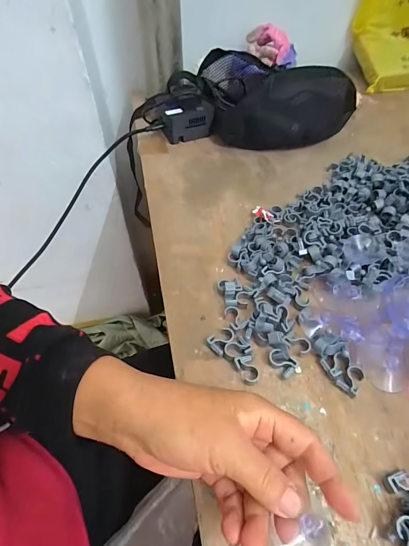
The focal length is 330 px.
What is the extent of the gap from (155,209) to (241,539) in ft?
1.135

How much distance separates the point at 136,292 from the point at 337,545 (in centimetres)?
75.3

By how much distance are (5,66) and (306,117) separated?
0.442m

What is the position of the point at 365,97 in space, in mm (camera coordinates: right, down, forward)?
(301, -328, 619)

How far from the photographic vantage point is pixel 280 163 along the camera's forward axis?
50.7 cm

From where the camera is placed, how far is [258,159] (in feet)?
1.671

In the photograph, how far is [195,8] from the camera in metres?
0.574

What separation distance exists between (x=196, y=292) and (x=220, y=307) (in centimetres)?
3.0

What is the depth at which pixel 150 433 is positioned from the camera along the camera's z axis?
187 mm

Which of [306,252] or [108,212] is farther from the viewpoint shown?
[108,212]

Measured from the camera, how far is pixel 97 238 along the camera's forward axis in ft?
2.515

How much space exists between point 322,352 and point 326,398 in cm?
3.9

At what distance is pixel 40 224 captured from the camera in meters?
0.680

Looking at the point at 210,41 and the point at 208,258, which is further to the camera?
the point at 210,41

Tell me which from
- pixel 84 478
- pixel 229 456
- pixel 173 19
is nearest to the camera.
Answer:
pixel 229 456

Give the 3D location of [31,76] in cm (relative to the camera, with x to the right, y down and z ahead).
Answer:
(-25.4, -28.8, 48.5)

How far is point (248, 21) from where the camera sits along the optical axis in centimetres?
58.9

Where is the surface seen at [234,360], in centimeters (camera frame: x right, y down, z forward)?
(2.6, 7.7, 29.1)

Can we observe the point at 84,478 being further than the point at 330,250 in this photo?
Yes

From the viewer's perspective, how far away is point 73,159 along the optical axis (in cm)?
59.5

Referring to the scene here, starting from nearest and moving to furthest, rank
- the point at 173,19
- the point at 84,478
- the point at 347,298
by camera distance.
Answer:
the point at 347,298 < the point at 84,478 < the point at 173,19

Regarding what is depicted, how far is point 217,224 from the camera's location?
1.336 feet

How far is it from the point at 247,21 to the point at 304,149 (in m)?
0.276
